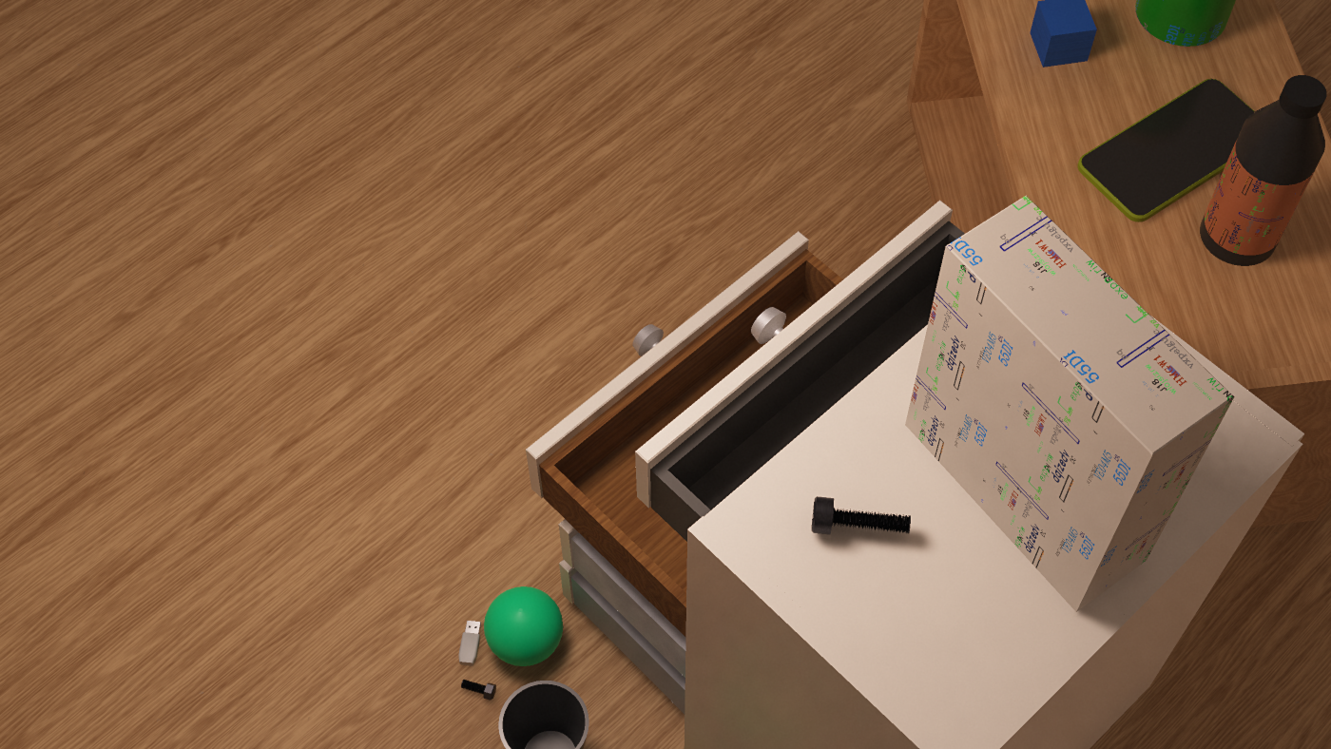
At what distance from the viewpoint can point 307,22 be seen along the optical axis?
6.185ft

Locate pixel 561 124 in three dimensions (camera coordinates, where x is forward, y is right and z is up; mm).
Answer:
(1811, -107, 256)

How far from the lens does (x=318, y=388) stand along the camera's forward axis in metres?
1.650

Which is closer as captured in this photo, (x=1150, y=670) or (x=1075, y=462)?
(x=1075, y=462)

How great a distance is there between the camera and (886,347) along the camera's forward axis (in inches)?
49.72

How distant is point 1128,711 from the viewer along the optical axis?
148.3 cm

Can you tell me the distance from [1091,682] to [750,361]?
307mm

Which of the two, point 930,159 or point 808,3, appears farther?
point 808,3

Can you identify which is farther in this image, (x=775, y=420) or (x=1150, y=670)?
(x=1150, y=670)

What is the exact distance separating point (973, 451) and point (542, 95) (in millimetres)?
887

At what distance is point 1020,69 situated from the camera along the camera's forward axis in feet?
4.957

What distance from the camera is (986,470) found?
3.516ft

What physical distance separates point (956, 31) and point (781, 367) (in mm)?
653

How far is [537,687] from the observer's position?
4.639ft

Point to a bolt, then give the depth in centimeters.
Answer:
[480, 688], 148.6 centimeters

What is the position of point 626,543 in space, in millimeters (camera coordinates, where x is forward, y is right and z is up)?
(1308, -29, -125)

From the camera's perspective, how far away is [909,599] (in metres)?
1.076

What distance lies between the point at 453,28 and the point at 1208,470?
1.043 metres
